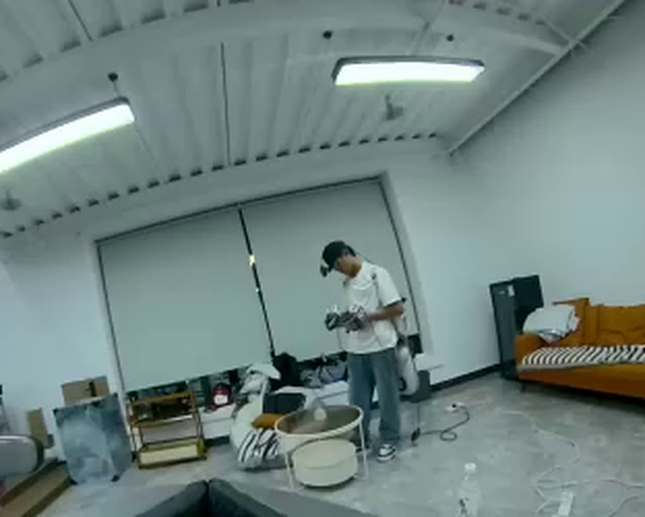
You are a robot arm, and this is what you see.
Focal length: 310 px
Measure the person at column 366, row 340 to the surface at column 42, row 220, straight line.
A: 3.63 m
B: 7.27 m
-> A
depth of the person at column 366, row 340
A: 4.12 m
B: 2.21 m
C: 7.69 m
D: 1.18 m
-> B
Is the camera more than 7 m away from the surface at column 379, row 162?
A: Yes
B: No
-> B
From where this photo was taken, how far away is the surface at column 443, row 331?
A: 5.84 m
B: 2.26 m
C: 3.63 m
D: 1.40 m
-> C
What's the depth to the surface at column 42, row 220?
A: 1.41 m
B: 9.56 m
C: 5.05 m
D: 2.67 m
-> D
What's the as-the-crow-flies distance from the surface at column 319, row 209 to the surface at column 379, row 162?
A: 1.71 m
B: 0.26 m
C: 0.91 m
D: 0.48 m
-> C
